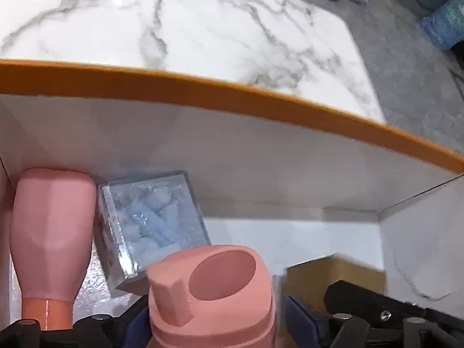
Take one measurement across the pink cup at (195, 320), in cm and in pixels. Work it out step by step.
True size ≈ 4.4 cm
Edge pixels: (150, 321), (275, 319)
Size in pixels = √((275 - 150)² + (321 - 319)²) = 125 px
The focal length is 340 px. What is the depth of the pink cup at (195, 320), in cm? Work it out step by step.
Distance = focal length · true size / size in pixels = 340 · 4.4 / 125 = 12.0 cm
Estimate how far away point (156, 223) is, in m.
0.16
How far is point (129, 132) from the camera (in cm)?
13.2
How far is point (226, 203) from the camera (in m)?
0.23
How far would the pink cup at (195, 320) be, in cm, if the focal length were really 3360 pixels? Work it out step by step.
Distance = focal length · true size / size in pixels = 3360 · 4.4 / 125 = 118.3 cm
